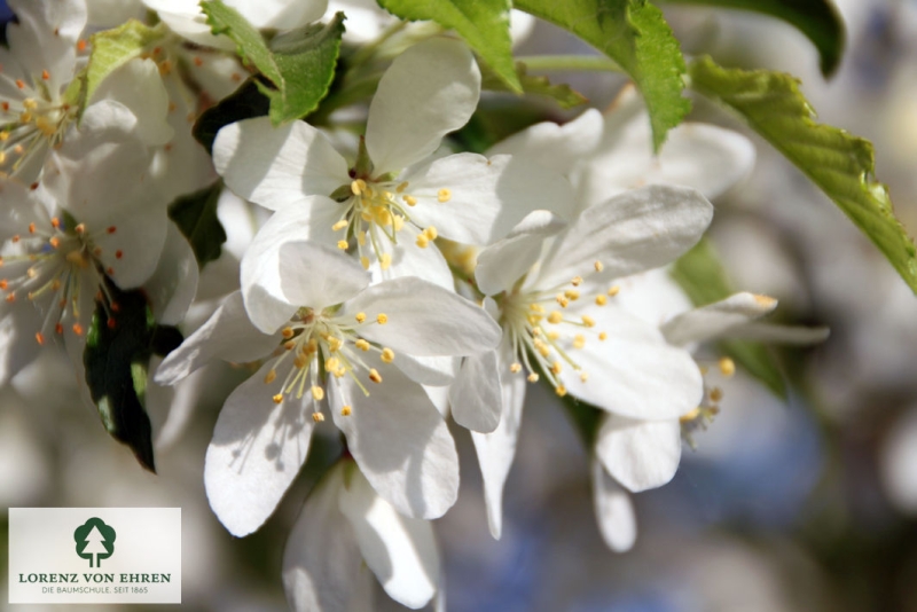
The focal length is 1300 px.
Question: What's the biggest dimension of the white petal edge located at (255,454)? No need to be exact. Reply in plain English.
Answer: It measures roughly 2 cm.

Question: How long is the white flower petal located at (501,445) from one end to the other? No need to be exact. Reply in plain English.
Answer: Approximately 2 cm.

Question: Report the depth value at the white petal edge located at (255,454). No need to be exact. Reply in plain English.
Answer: The depth is 13 cm.

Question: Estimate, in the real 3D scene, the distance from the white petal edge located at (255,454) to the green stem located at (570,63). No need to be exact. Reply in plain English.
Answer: Approximately 6 cm.

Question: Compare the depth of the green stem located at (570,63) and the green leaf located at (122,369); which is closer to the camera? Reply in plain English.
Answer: That would be the green leaf.

